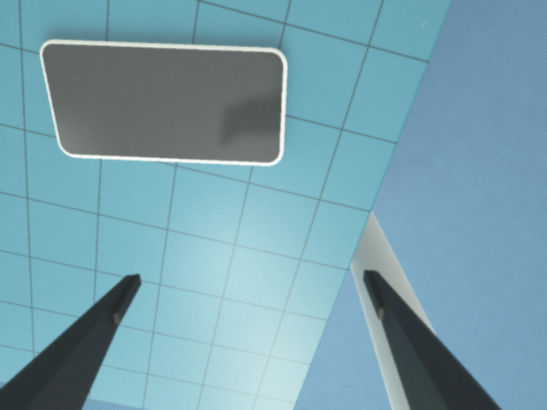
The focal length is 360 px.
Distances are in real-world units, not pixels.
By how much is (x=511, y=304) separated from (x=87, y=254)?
142.2 cm

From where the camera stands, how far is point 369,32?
22.2cm

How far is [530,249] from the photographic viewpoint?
118.4 cm

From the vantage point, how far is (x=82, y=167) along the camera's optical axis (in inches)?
10.35

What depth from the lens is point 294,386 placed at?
1.134ft

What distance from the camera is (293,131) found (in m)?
0.247

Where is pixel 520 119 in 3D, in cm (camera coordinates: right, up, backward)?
(69.2, 24.0, -101.9)

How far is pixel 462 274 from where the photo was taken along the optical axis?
123.1 centimetres

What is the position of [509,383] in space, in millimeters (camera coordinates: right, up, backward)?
(926, -702, -1427)

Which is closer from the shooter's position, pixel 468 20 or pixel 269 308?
pixel 269 308

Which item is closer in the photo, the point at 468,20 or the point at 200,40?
the point at 200,40

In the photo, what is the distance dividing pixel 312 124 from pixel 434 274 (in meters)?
1.154

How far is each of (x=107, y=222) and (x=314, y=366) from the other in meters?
1.331

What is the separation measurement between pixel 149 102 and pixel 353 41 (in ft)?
0.441

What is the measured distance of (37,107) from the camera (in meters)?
0.246

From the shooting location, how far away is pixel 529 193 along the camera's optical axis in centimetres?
110.6

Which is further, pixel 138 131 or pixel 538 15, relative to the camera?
pixel 538 15
